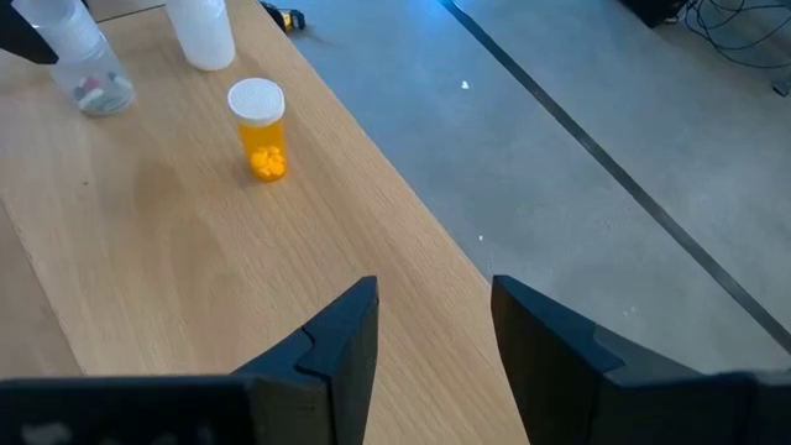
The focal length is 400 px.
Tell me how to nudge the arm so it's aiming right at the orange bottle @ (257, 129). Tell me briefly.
Shift it 84 millimeters to the left and 30 millimeters up.
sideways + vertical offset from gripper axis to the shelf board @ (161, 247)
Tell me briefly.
Move 142 millimeters to the left and 32 millimeters down.
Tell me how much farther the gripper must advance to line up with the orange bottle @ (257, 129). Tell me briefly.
It's 108 millimeters.
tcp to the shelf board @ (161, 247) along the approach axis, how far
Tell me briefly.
Estimated 100 millimeters.
